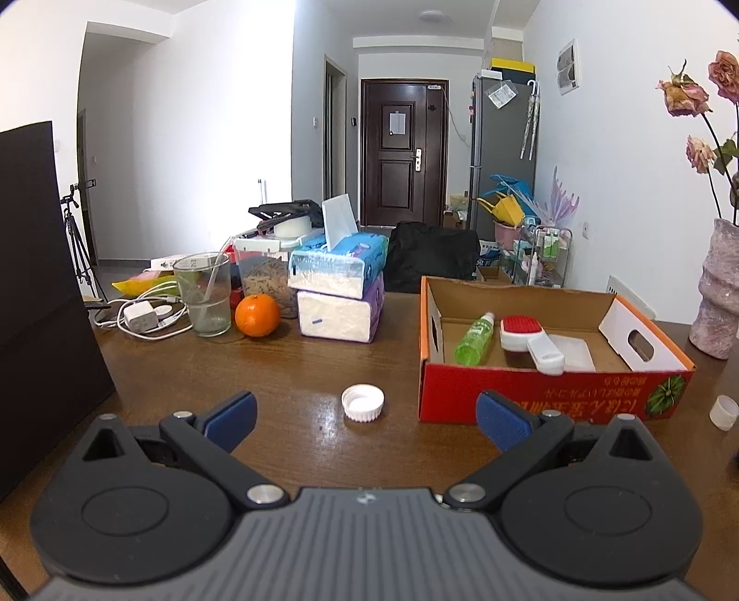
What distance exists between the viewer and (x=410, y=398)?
1.169 ft

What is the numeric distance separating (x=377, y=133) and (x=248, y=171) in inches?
93.06

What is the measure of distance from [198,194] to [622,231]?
3.15m

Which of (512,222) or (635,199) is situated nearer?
(635,199)

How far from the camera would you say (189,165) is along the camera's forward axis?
264.2cm

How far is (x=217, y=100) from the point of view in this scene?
2.35 m

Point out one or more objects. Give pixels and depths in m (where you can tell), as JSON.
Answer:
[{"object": "red cardboard box", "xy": [545, 393], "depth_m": 0.283}, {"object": "green spray bottle", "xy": [475, 338], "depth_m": 0.408}, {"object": "lint brush", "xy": [531, 342]}, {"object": "white bottle cap", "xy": [362, 402], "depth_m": 0.332}]

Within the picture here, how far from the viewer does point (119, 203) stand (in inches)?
116.85

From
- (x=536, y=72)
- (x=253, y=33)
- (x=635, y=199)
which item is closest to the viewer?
(x=635, y=199)

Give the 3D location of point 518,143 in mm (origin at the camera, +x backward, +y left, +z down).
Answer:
(-2506, -1284, -1407)

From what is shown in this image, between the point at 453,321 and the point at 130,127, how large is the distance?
3.80 meters

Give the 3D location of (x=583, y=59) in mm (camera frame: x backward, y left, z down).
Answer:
(-1300, -1243, -1436)

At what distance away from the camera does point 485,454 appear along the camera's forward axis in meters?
0.28

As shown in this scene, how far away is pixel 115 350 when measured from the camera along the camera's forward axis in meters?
0.42

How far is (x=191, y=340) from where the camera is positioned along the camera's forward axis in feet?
1.49

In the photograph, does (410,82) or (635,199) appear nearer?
(635,199)

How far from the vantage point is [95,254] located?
10.862ft

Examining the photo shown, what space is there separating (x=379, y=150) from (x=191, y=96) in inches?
104.03
